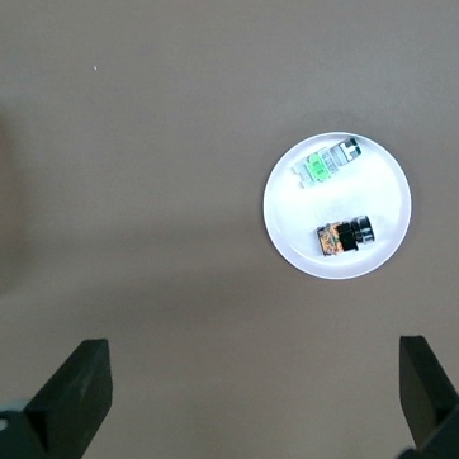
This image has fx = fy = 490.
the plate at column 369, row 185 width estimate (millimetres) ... 182
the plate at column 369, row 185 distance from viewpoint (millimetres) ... 625
